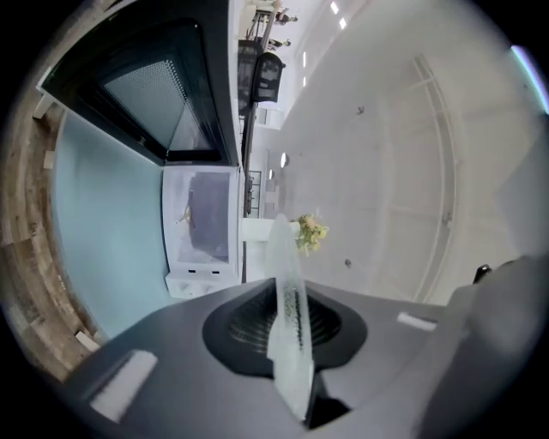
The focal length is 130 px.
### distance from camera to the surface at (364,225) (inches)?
Looks like 104.4 inches.

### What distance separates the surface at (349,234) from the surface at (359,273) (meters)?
About 0.989 meters.

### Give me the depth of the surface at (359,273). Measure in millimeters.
2627 millimeters, roughly.

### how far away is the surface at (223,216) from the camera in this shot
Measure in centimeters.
It's 36.4 centimeters away.

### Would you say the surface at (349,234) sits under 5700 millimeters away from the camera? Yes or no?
Yes.

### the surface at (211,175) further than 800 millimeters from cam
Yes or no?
No.

